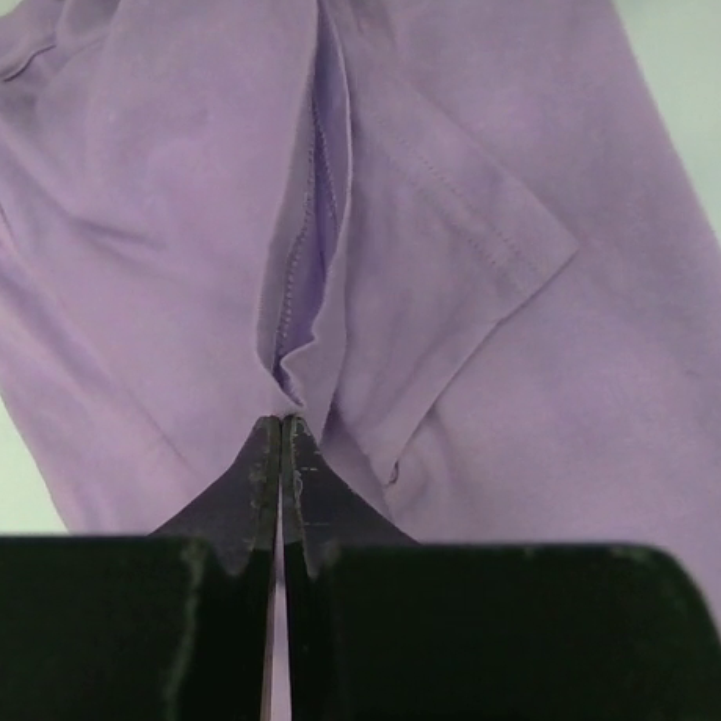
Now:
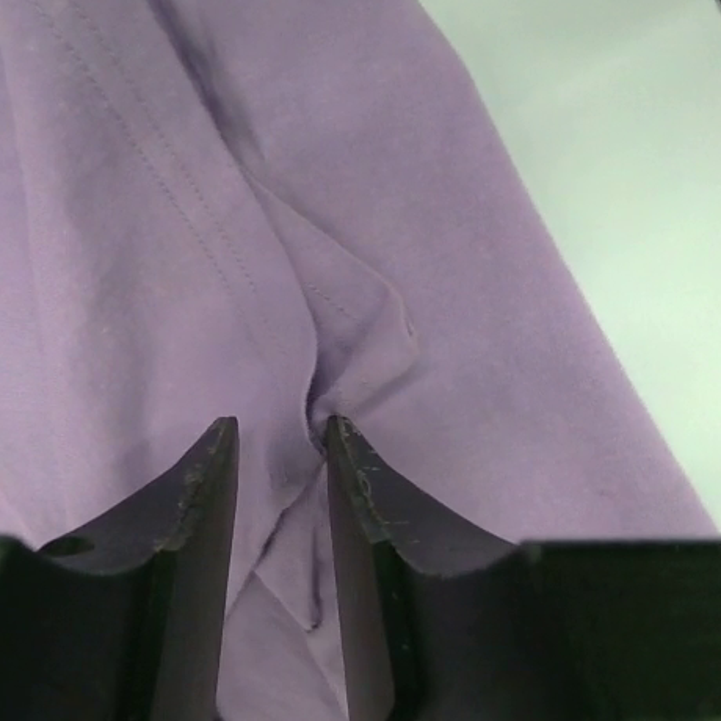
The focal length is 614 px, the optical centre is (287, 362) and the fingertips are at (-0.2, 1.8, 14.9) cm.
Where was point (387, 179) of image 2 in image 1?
[510, 67]
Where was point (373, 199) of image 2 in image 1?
[494, 88]
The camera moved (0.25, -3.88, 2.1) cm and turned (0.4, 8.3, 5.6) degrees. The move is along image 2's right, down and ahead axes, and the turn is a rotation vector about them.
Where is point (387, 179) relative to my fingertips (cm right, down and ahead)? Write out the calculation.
Same point in image 1: (510, 67)
Lens distortion: small
With the camera's turn undone = (510, 67) rotated by (-0.4, -8.3, -5.6) degrees = (385, 68)
Shift in y = 68 - 179 = -111 px
Pixels from centre = 68 - 362 = -294 px
Depth = (focal length * move down - pixels from centre * move ahead) / shift = (614 * (-3.88) - (-294) * 2.1) / (-111) = (-2382.32 - (-617.4)) / (-111) = -1764.92 / (-111) = 15.9 cm
Right of the camera = (x - centre x) * depth / focal length = (387 - 287) * 15.9 / 614 = 2.6 cm
Down from the camera = (y - centre y) * depth / focal length = (179 - 362) * 15.9 / 614 = -4.7 cm
Offset = (right, down, depth) - fingertips = (2.6, -4.7, 15.9) - (-0.2, 1.8, 14.9) = (2.8, -6.5, 1.0) cm
Between the fingers? no
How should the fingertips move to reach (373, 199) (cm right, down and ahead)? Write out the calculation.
Same point in image 1: (494, 88)
Lens distortion: small
With the camera's turn undone = (494, 88) rotated by (-0.4, -8.3, -5.6) degrees = (373, 88)
Shift in y = 88 - 199 = -111 px
Pixels from centre = 88 - 362 = -274 px
Depth = (focal length * move down - pixels from centre * move ahead) / shift = (614 * (-3.88) - (-274) * 2.1) / (-111) = (-2382.32 - (-575.4)) / (-111) = -1806.92 / (-111) = 16.3 cm
Right of the camera = (x - centre x) * depth / focal length = (373 - 287) * 16.3 / 614 = 2.3 cm
Down from the camera = (y - centre y) * depth / focal length = (199 - 362) * 16.3 / 614 = -4.3 cm
Offset = (right, down, depth) - fingertips = (2.3, -4.3, 16.3) - (-0.2, 1.8, 14.9) = (2.5, -6.1, 1.4) cm
Between the fingers? no
